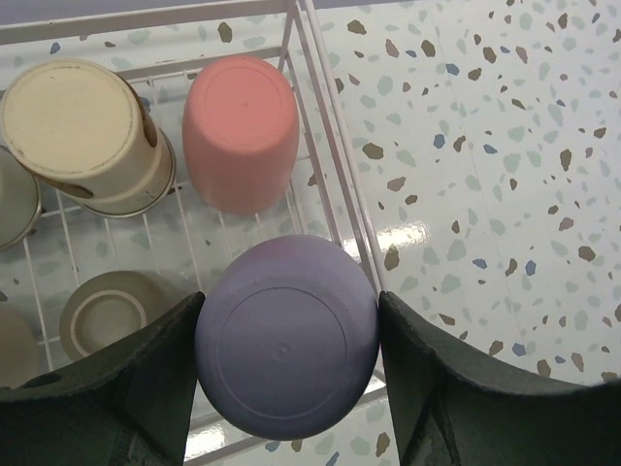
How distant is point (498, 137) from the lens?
1.277 feet

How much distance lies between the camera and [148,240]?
0.311 metres

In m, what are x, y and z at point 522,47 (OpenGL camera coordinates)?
(0.226, 0.207, -0.410)

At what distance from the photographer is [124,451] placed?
0.254 feet

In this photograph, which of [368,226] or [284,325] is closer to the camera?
[284,325]

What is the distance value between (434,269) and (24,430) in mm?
342

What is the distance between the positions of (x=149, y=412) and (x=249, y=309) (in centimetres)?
3.6

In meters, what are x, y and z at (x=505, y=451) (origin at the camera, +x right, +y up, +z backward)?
(0.028, -0.032, -0.055)

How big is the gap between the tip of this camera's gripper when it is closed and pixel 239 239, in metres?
0.189

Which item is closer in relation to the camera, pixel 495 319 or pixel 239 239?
pixel 239 239

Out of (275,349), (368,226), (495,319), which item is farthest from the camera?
(495,319)

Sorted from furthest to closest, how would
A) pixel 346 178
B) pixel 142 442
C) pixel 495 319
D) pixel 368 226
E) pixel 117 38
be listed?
pixel 495 319
pixel 117 38
pixel 346 178
pixel 368 226
pixel 142 442

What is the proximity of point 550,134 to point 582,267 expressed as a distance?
14.5 centimetres

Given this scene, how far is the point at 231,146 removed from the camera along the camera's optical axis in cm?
18.2

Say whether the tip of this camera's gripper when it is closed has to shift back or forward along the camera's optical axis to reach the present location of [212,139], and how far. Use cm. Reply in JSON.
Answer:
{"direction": "forward", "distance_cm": 3.3}

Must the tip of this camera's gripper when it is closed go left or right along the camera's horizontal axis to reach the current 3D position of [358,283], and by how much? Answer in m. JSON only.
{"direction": "right", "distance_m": 0.021}

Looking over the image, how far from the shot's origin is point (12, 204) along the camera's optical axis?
0.754 ft

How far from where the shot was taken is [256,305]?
11.1 centimetres

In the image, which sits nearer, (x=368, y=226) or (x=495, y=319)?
(x=368, y=226)

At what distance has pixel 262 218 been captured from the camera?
0.332m

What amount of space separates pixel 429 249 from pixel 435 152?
0.097 meters

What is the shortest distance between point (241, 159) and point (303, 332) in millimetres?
107

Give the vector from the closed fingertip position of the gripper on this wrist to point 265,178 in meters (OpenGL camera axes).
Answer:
(-0.021, 0.057, -0.065)

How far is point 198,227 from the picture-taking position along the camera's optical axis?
321 mm

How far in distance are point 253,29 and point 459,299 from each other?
32.0cm

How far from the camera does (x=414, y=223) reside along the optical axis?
0.359 m

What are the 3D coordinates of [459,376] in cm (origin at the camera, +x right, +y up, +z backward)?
(2.6, -2.6, -7.0)
